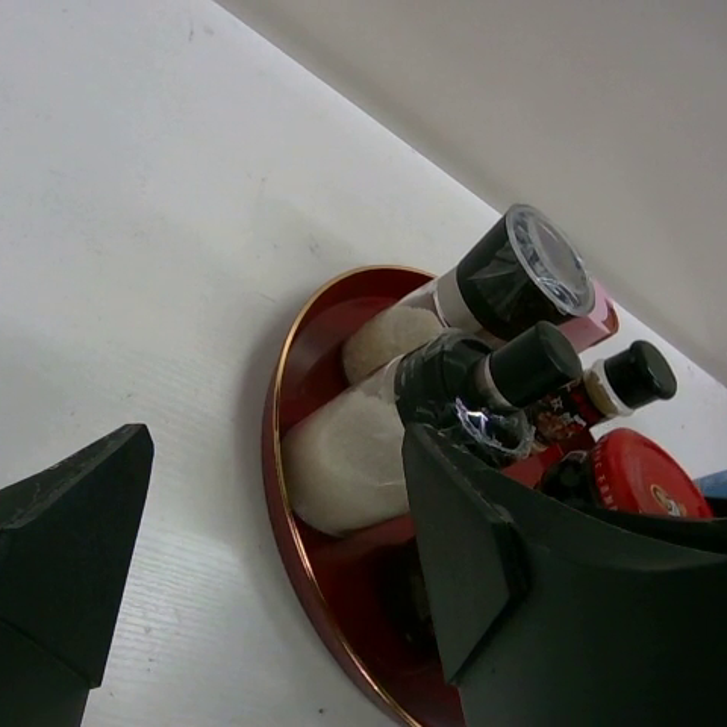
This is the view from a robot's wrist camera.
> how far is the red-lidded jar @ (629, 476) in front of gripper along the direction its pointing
0.024 meters
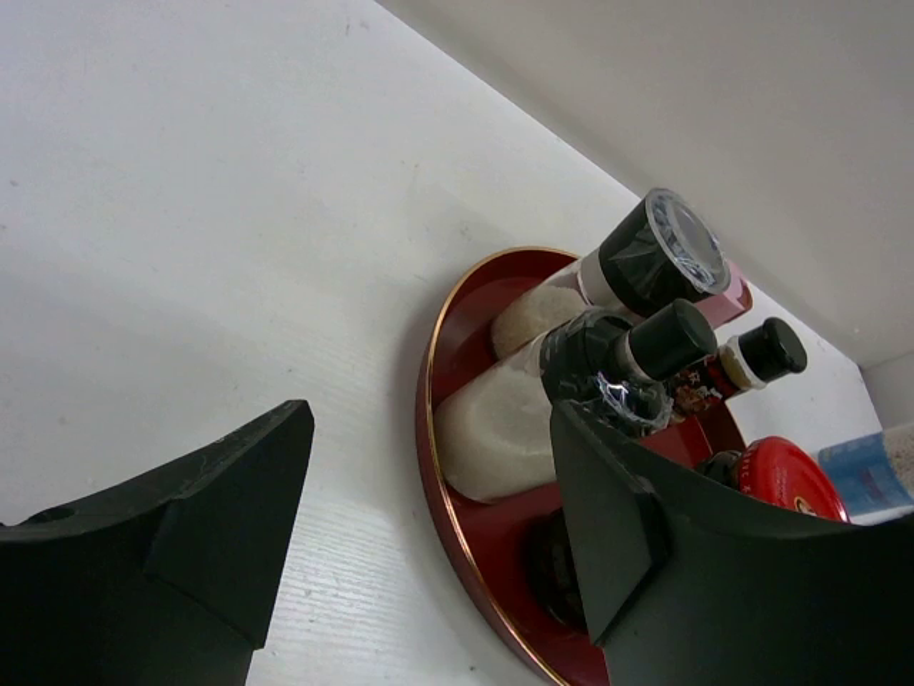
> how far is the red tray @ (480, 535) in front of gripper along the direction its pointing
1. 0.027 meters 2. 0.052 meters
1. 0.027 meters
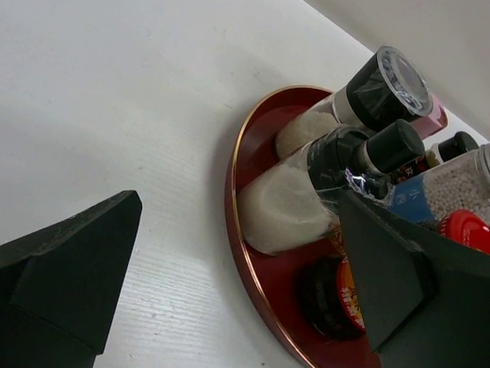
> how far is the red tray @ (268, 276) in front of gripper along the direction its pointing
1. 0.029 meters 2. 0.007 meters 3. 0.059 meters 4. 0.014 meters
1. 0.029 meters
